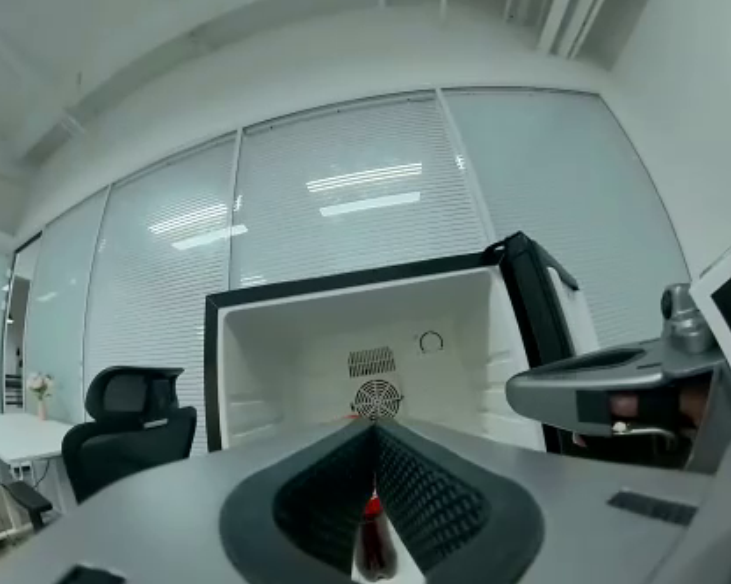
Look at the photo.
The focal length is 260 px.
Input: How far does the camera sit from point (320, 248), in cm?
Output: Depth: 102.3 cm.
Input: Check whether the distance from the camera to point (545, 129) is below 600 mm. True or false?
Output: false
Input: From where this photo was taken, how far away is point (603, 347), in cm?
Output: The camera is 80.8 cm from point (603, 347).
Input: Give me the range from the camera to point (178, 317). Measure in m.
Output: Somewhere near 1.033 m.
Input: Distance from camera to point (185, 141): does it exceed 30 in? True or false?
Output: true
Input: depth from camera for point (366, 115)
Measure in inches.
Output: Looks like 44.7 in.
